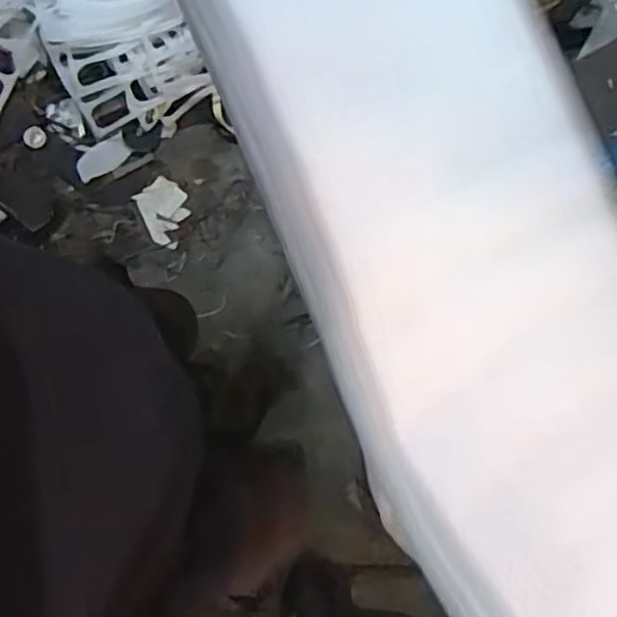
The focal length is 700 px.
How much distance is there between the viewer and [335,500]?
4.337ft

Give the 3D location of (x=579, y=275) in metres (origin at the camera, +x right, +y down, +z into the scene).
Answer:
(0.185, -0.025, 0.494)

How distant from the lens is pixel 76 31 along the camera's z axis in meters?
1.36

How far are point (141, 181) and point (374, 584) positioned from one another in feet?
2.93

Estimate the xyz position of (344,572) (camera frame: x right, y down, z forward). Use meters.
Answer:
(0.058, 0.475, 1.326)

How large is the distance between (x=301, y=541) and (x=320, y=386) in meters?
0.29

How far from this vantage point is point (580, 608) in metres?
0.42

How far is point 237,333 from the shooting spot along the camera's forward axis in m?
1.42

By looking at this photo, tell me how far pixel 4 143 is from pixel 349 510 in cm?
99.6

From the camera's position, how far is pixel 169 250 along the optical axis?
141.7 centimetres

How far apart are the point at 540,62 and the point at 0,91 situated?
48.19 inches

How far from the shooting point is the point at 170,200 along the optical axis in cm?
141.3

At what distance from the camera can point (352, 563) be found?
1.33 meters

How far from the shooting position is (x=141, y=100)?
1.37 m

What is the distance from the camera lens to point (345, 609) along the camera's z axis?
1323 mm

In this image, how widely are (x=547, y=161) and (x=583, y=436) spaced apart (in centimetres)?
18.9

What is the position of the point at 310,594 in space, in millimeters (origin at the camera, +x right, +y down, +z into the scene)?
(-2, 511, 1318)
